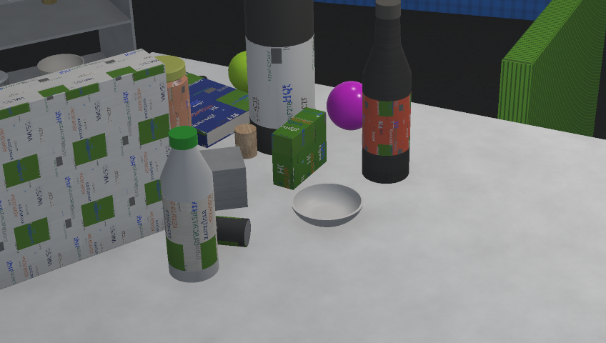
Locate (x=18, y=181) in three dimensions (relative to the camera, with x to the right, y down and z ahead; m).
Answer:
(-0.300, 0.011, 1.199)

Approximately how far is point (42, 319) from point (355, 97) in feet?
1.75

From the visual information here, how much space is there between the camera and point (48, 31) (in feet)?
8.36

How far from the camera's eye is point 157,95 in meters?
1.26

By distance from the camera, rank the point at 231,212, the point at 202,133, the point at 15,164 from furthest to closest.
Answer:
the point at 202,133, the point at 231,212, the point at 15,164

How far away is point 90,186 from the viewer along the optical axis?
1.25 metres

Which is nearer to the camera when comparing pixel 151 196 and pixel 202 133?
pixel 151 196

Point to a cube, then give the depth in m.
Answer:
[227,177], 1.355 m

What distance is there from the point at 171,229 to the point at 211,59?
2.51 m

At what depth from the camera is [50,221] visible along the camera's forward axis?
124.1 centimetres

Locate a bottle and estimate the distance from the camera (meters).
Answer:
[386, 101], 1.365 meters

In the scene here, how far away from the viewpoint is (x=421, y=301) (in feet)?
3.96

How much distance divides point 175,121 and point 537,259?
1.601 ft

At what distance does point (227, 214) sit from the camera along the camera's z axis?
1367 millimetres

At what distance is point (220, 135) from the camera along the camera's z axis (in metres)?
1.53

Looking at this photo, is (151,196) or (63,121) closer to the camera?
(63,121)

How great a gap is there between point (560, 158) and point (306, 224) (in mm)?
360

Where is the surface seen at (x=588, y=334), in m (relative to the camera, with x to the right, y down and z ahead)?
(0.290, 0.166, 1.150)

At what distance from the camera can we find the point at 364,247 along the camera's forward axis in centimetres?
129.7
